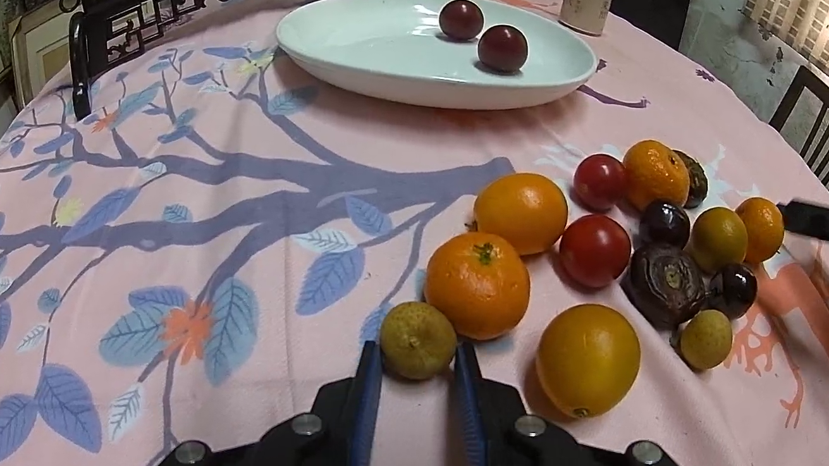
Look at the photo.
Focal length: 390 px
- Is the tangerine a place that the white dish near [353, 42] reaches by moving closer to the camera or farther from the camera?
- Closer.
- Is the small greenish-brown fruit near [418, 340] too broad to fit between fingers with a 0.04 m opening? Yes or no?
- No.
- In this photo, with respect to the tangerine, does the white dish near [353, 42] appear left or right?
- Left.
- the spot where the small greenish-brown fruit near [418, 340] is: what camera-relative move (left/right, up/down, forward/back) gets the white dish near [353, 42] there? No need to be exact.
- Right 0.05 m, down 0.21 m, back 0.18 m.
- Which way does the tangerine have to go in the picture to reach the white dish near [353, 42]? Up or down?
- Up.
